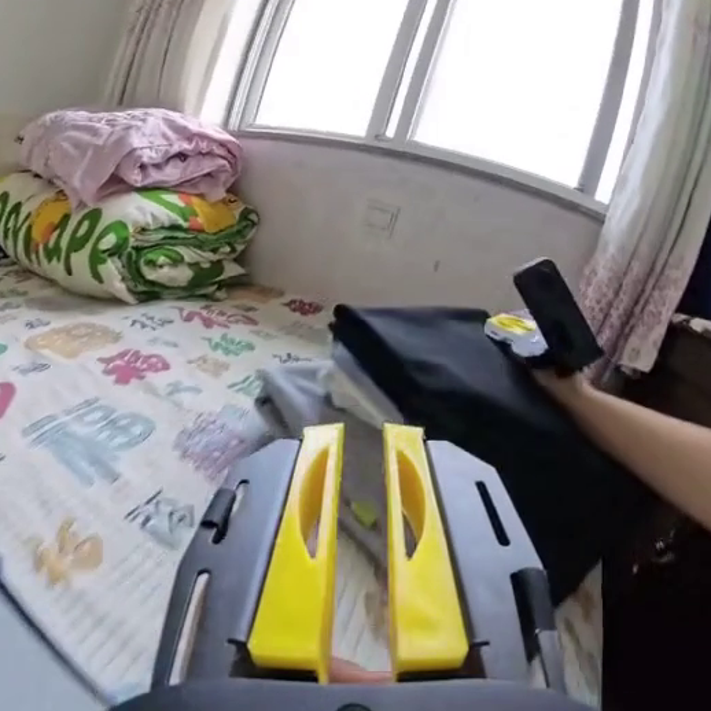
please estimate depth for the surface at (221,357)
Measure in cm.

75.0

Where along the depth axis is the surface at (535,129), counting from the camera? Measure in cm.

112.4

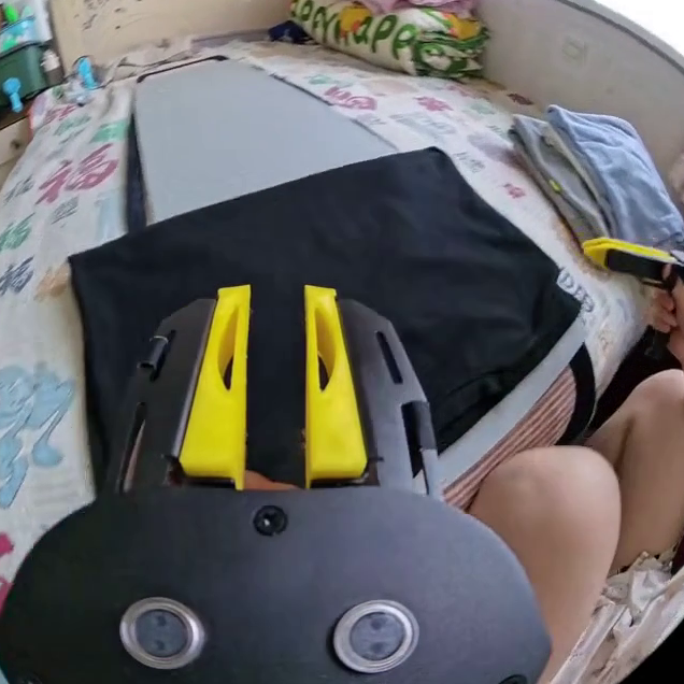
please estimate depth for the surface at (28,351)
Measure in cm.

25.3

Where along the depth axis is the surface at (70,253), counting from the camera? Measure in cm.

32.5

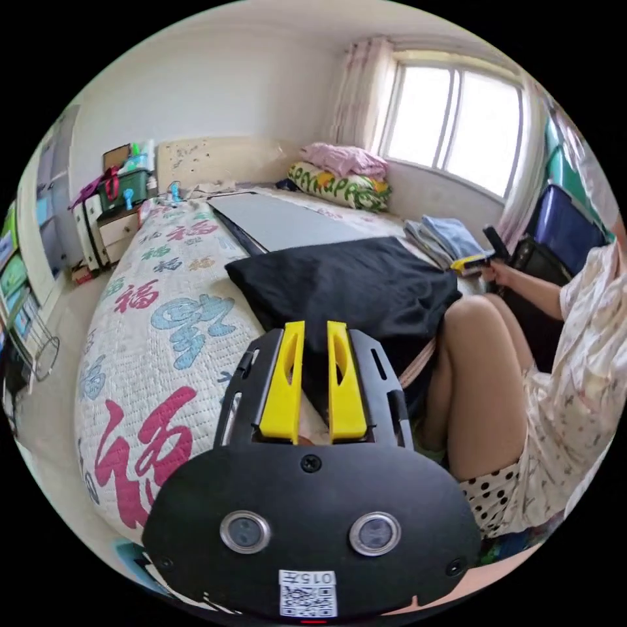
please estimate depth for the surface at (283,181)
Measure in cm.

172.0

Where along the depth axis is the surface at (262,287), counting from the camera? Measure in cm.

34.4

